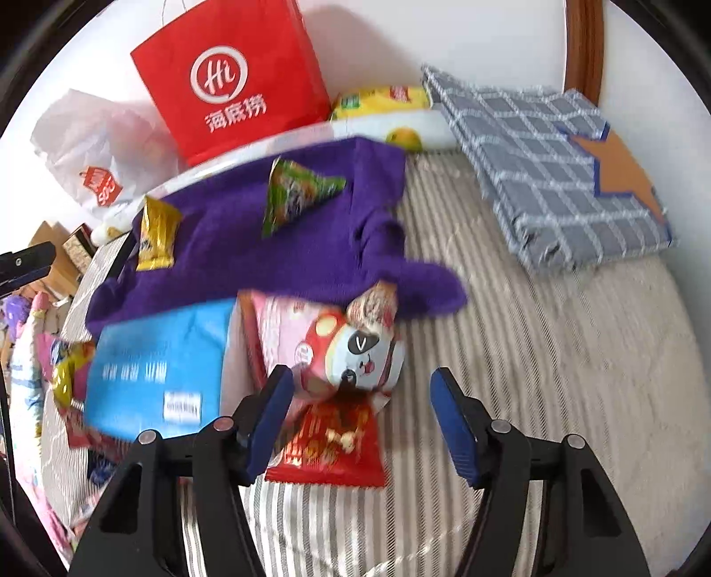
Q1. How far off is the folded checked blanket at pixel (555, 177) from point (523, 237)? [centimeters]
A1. Around 10.3 centimeters.

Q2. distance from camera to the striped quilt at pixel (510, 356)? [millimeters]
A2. Around 153 millimeters.

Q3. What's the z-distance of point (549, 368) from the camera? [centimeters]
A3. Around 14.3 centimeters.

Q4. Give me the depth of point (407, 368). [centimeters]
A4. Around 16.2 centimeters.

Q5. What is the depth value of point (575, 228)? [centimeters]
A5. Around 16.5 centimeters.

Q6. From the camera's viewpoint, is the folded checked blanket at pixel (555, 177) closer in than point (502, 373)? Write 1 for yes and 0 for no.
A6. 0

